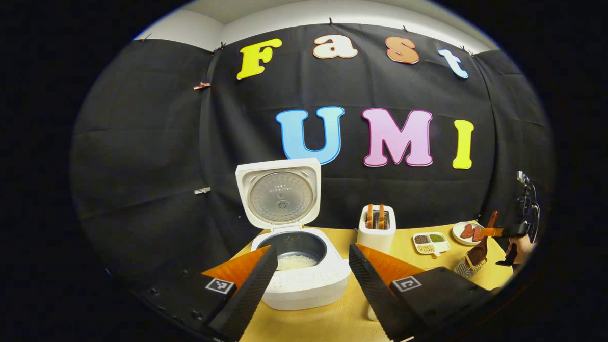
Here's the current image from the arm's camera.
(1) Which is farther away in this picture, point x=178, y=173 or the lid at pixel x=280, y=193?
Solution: point x=178, y=173
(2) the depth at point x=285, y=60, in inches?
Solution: 26
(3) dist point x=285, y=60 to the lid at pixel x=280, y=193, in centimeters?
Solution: 76
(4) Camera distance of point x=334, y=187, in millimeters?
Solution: 749
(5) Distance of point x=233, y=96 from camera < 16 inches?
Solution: No
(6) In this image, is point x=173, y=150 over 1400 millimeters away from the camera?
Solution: No
